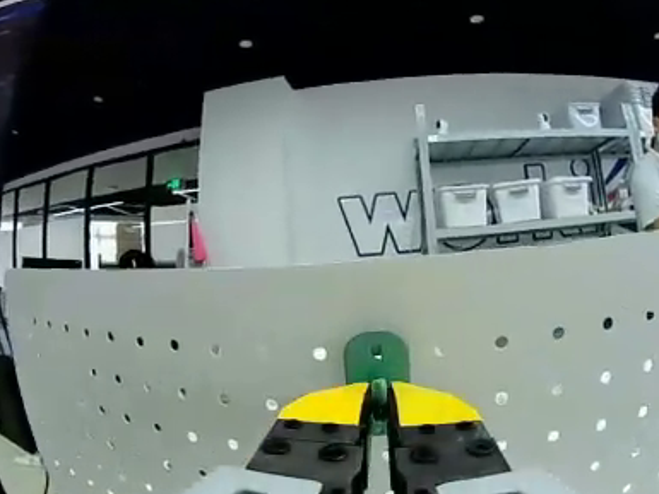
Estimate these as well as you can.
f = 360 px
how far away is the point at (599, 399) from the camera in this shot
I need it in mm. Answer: 120 mm
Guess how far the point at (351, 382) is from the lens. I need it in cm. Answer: 13.5 cm
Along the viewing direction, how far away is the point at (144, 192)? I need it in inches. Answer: 141.2 in
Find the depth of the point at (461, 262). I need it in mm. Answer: 137 mm
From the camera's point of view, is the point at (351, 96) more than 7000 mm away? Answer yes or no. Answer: no
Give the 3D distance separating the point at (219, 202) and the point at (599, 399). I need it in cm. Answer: 284.8 cm
